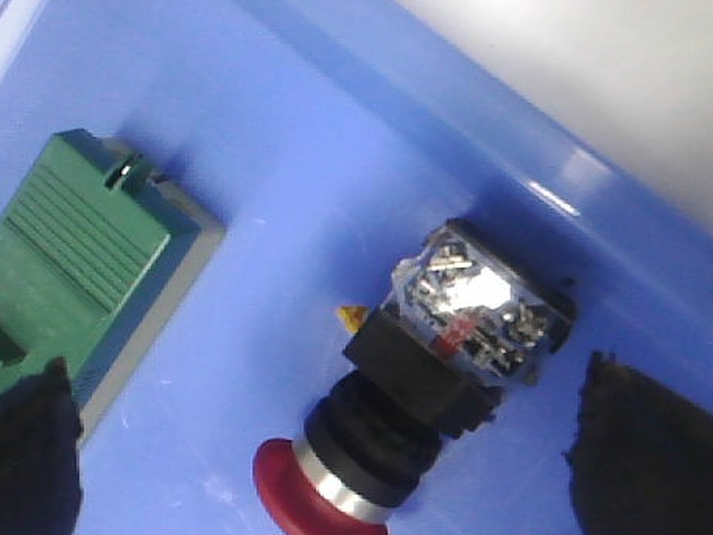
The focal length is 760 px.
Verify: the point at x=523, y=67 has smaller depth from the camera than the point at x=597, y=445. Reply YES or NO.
NO

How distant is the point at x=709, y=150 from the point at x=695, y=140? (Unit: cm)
0.4 cm

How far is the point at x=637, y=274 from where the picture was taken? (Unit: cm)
15.5 cm

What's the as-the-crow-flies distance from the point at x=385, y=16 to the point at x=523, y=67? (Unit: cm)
4.2 cm

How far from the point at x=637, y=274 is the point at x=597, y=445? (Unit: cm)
5.7 cm

